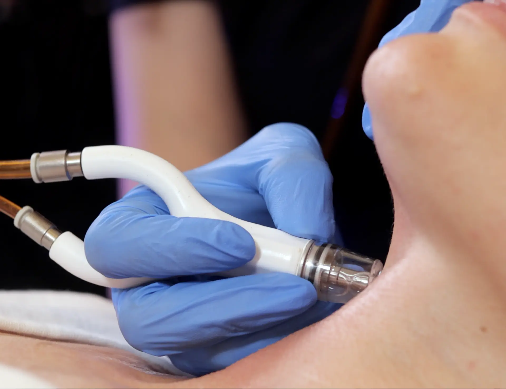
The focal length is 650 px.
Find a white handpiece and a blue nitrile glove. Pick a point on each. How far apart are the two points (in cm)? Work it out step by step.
White handpiece: pixel (189, 201), depth ≈ 24.7 cm
Blue nitrile glove: pixel (210, 246), depth ≈ 23.6 cm
Difference across the image ≈ 1.8 cm
Depth difference = 24.7 - 23.6 = 1.1 cm
Distance = sqrt(difference across the image^2 + depth difference^2) = sqrt(1.8^2 + 1.1^2) = 2.1 cm
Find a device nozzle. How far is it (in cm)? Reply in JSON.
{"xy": [338, 272], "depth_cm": 23.1}
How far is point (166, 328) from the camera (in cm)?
23.9
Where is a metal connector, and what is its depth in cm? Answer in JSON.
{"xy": [55, 166], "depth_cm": 24.9}
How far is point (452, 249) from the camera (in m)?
0.198
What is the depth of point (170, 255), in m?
0.239
